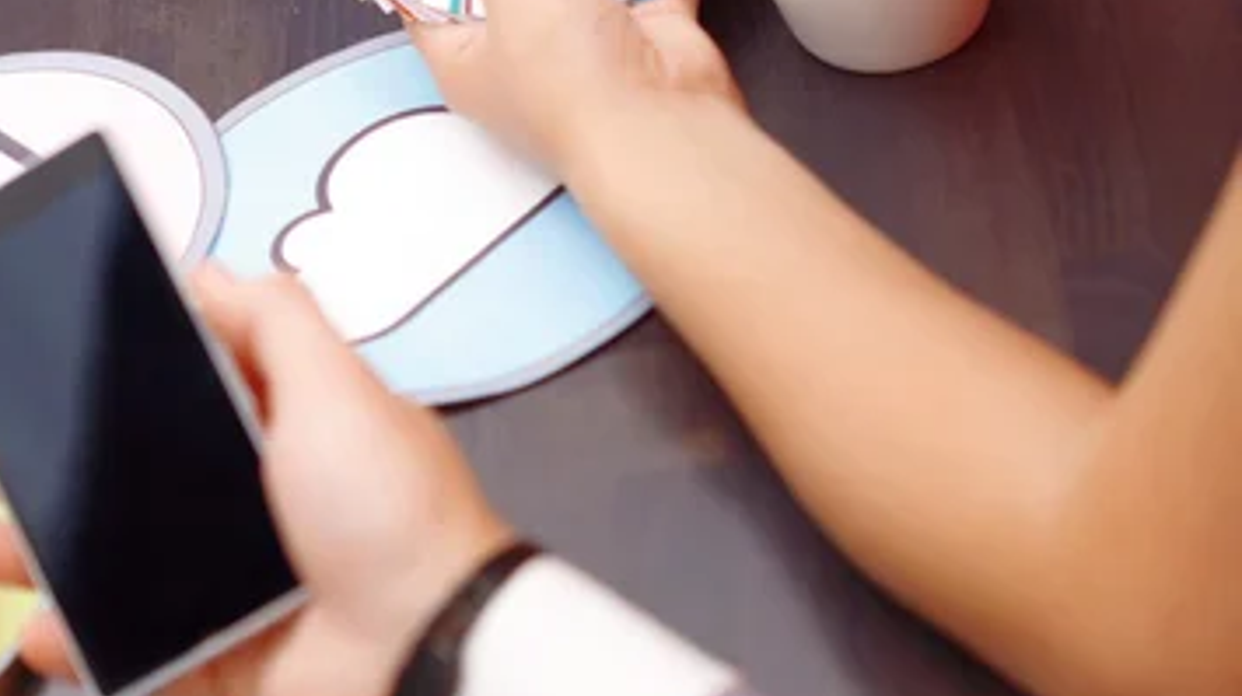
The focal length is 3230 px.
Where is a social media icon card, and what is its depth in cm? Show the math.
Position in the image: (418, 229)
Edge pixels: (239, 106), (589, 351)
Size in pixels = sqrt((589 - 239)^2 + (351 - 106)^2) = 427 px
Real size ≈ 13.0 cm
Distance = focal length * real size / size in pixels = 3230 * 13.0 / 427 = 98.3 cm
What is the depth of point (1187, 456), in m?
0.837
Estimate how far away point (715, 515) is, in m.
0.898
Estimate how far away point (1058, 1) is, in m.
1.013
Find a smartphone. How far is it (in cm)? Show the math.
Position in the image: (103, 421)
Edge pixels: (5, 190), (201, 659)
Size in pixels = sqrt((201 - 5)^2 + (659 - 190)^2) = 508 px
Real size ≈ 13.9 cm
Distance = focal length * real size / size in pixels = 3230 * 13.9 / 508 = 88.4 cm
